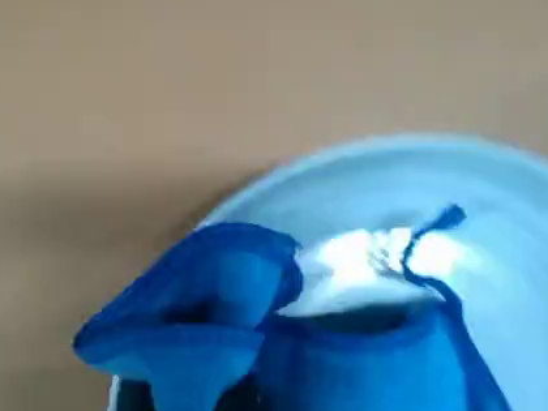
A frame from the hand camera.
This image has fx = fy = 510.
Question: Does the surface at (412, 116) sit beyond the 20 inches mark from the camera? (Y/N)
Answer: N

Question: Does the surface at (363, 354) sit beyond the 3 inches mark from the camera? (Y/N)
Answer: Y

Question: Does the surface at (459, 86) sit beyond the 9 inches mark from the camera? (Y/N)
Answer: N

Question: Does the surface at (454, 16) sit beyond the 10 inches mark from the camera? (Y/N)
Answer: N

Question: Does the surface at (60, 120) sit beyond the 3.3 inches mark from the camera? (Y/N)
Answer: Y

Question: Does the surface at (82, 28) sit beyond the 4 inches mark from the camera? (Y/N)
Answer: Y

